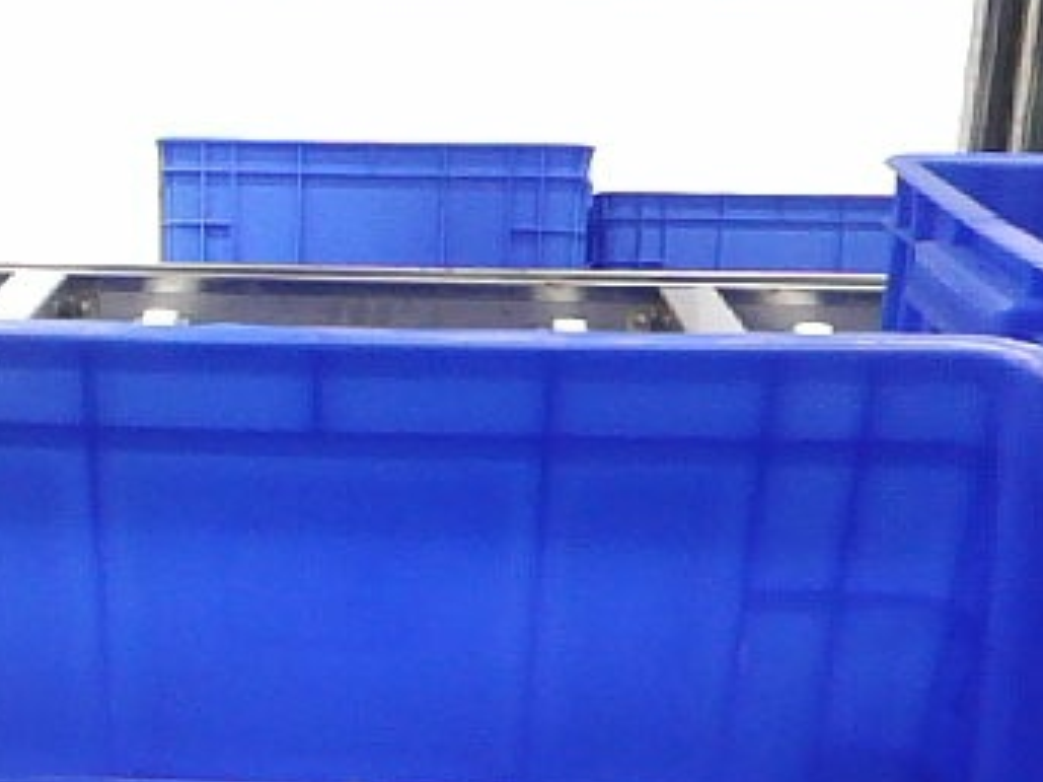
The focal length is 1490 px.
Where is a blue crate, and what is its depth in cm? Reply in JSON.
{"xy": [238, 202], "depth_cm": 151.2}
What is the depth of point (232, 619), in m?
0.483
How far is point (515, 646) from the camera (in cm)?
48.2
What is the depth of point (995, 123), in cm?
185.1
